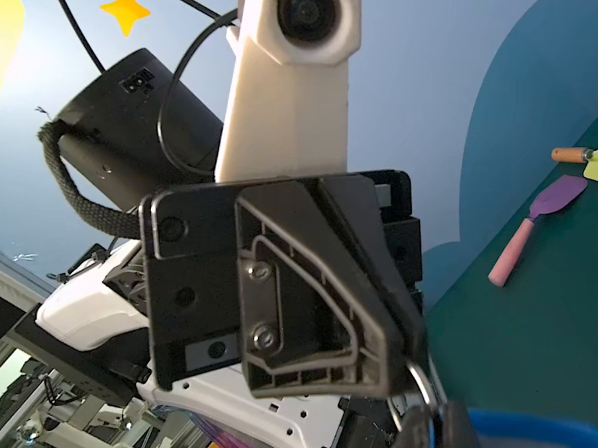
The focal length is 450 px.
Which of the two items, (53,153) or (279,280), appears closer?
(279,280)

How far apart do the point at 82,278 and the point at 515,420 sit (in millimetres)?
389

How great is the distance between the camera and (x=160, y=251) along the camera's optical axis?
15.7cm

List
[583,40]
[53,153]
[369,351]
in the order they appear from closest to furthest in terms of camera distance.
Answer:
[369,351] → [53,153] → [583,40]

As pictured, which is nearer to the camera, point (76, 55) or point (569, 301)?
point (569, 301)

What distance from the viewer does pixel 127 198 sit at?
0.257 m

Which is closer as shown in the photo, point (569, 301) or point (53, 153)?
point (53, 153)

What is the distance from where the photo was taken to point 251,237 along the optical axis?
159 millimetres

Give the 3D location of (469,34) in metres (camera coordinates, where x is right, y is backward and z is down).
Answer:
(0.272, -0.654, -0.287)

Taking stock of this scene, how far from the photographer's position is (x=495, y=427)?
0.292ft

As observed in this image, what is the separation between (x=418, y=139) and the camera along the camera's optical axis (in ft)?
2.330

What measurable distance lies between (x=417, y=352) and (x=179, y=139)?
0.166m

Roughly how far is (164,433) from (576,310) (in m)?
1.232

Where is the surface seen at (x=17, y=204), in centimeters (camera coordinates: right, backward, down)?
(-37.1, -77.0, -3.4)

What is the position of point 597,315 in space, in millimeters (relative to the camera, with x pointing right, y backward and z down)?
(329, -440, 100)

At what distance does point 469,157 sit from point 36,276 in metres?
0.678

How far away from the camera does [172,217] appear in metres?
0.156

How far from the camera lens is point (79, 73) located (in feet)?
2.327

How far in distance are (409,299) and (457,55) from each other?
657mm

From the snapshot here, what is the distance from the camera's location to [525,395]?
0.475m

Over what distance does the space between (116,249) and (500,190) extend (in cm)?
59.0

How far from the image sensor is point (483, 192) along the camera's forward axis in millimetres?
729

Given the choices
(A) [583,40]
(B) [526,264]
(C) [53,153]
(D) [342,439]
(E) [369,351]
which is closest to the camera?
(E) [369,351]
